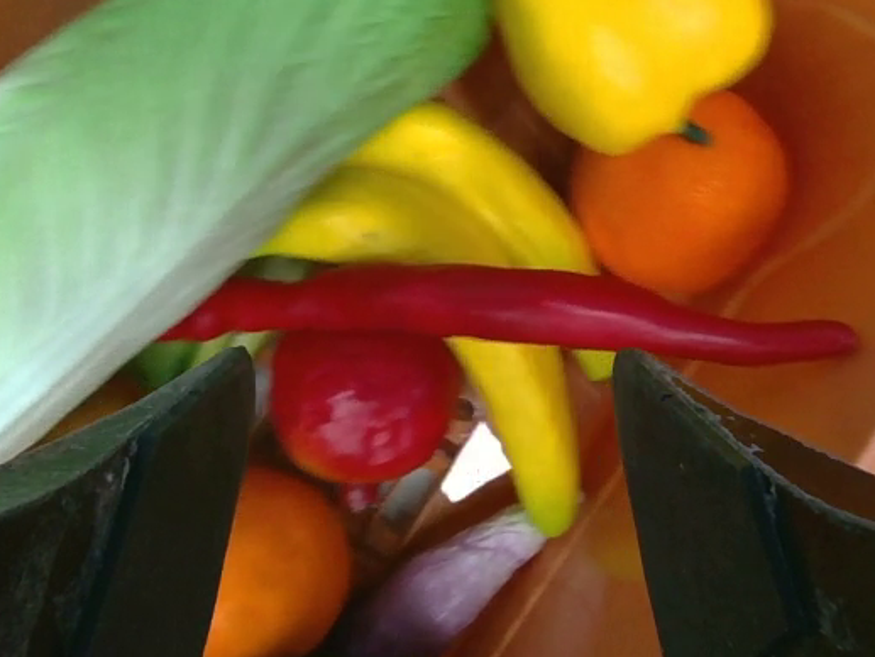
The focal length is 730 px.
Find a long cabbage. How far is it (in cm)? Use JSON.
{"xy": [70, 210], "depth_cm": 17.0}
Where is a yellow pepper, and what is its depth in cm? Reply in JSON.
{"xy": [633, 2], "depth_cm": 19.2}
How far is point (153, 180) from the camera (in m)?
0.17
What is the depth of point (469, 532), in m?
0.29
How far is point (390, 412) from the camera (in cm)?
25.3
